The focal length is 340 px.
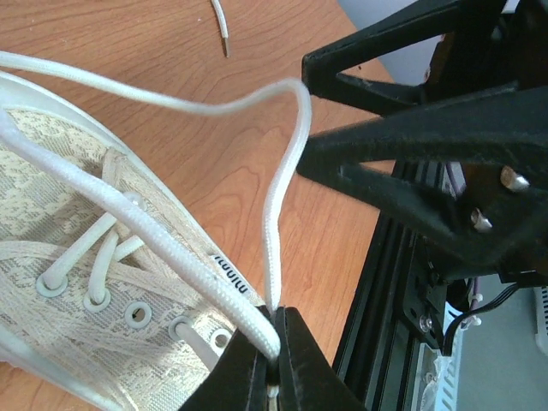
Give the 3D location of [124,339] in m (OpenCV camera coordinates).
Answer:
(-0.053, 0.048, 0.120)

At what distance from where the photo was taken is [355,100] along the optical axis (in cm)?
15.3

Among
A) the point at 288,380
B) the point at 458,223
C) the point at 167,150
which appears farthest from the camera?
the point at 167,150

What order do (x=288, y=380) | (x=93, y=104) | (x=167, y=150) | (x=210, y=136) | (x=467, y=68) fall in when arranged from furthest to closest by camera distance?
(x=210, y=136), (x=167, y=150), (x=93, y=104), (x=467, y=68), (x=288, y=380)

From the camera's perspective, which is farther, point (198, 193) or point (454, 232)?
point (198, 193)

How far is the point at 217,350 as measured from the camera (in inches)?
5.16

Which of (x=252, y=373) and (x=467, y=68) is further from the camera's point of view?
(x=467, y=68)

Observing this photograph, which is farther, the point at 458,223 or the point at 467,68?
the point at 467,68

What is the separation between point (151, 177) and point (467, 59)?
144 millimetres

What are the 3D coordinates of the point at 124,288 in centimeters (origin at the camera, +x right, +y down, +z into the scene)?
(-5.5, 3.0, 12.5)

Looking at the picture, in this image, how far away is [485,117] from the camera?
85 millimetres

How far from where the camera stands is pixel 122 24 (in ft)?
0.740

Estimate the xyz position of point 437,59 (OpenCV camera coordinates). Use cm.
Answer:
(7.2, -6.4, 14.3)

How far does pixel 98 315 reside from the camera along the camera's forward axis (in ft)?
0.389

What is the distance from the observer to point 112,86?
20.4 cm

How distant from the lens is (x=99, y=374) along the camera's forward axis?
115 millimetres

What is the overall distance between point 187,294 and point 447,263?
0.301 meters

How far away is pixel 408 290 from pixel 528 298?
394 mm

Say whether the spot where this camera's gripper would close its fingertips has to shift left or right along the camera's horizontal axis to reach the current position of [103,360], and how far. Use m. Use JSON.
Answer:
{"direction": "left", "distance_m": 0.059}

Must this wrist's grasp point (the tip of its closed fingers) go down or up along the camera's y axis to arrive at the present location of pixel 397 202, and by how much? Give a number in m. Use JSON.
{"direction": "up", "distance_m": 0.036}

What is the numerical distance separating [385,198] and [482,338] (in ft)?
1.324

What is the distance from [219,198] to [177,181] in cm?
3.1

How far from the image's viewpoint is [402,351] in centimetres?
30.3

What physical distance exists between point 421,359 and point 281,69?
1.014 ft

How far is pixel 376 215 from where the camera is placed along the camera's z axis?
34.9cm

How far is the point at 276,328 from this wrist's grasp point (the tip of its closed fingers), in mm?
17

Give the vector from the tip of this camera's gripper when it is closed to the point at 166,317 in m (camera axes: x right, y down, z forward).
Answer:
(-0.041, 0.008, 0.032)
